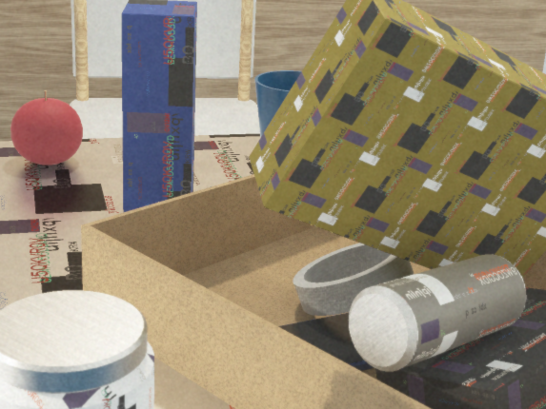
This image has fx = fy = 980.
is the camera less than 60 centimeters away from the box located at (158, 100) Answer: no
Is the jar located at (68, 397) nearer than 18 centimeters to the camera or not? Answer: no
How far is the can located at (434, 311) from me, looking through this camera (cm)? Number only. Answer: 59.0
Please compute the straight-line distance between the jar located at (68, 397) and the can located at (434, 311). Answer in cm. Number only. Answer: 23.5
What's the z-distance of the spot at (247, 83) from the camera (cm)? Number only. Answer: 233.4
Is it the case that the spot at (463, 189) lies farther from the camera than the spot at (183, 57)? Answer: no
